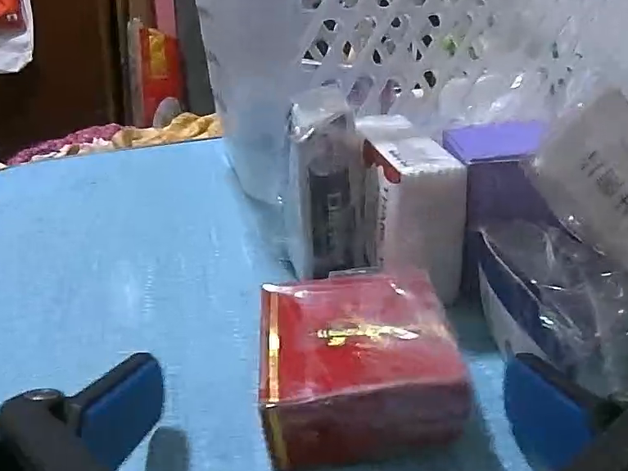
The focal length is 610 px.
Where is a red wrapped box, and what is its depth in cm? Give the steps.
Location: (361, 367)
Opposite edges: (258, 383), (460, 350)
Size in pixels = √((460 − 258)² + (383 − 350)²) = 205 px
Actual size ≈ 4.7 cm
Depth = focal length × actual size ÷ size in pixels = 610 × 4.7 ÷ 205 = 14.0 cm
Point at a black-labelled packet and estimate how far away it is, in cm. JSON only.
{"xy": [328, 183], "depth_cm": 20.4}
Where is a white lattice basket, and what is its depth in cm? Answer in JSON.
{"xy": [414, 2], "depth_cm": 26.1}
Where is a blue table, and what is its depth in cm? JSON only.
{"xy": [70, 264], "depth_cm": 24.9}
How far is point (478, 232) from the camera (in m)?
0.197
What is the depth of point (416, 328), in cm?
14.6
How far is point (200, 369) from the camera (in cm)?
18.3
